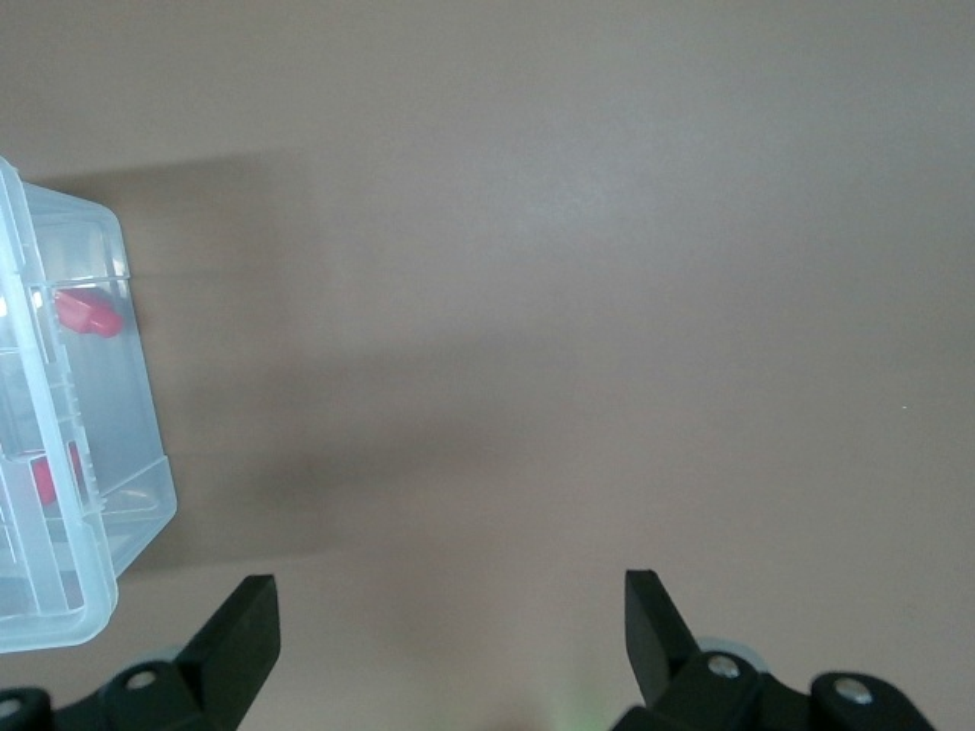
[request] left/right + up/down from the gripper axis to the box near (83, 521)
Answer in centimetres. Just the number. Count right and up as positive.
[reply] -29.9, -9.0
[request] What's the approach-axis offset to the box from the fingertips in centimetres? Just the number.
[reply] 27.6
